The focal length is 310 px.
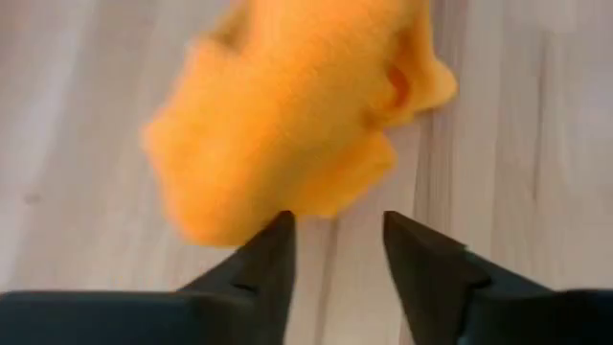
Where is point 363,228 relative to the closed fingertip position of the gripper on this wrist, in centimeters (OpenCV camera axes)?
(2.2, 1.2, 7.4)

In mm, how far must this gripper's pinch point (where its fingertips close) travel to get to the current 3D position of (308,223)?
76

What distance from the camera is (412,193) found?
18.7cm

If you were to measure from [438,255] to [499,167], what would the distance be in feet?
0.485

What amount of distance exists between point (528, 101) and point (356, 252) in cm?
14.5

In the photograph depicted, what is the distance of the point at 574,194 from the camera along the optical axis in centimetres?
18.5

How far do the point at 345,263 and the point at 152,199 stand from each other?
0.401 feet

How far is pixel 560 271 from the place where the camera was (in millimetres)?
177

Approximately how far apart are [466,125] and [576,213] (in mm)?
82

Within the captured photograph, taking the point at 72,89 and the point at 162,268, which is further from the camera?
the point at 72,89

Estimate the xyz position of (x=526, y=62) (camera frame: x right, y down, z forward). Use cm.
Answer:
(14.1, -7.4, 20.0)

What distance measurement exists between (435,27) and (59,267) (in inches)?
11.02

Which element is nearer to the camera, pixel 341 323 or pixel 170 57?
pixel 341 323

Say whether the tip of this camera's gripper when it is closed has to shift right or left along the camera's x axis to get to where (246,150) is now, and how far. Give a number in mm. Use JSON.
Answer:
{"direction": "left", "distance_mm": 30}

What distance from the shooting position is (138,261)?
0.183 m

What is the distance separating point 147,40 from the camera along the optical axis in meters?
0.208

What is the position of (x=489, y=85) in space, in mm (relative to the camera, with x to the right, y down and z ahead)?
(116, -58, 198)

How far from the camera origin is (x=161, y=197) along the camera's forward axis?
0.189 meters

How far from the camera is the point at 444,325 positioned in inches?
2.59

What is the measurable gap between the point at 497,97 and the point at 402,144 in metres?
0.069

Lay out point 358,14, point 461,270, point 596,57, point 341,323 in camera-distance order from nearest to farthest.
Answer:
point 461,270 < point 358,14 < point 341,323 < point 596,57

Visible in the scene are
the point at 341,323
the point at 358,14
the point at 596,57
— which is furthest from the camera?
the point at 596,57

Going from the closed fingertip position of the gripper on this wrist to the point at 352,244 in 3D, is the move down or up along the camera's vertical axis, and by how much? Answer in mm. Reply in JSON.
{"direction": "down", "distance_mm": 21}

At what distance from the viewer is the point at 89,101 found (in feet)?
0.659

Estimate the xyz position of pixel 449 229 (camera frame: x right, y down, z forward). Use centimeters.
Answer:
(8.3, 3.2, 18.2)

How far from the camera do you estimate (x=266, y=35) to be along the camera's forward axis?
94 millimetres

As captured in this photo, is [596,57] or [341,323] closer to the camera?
[341,323]
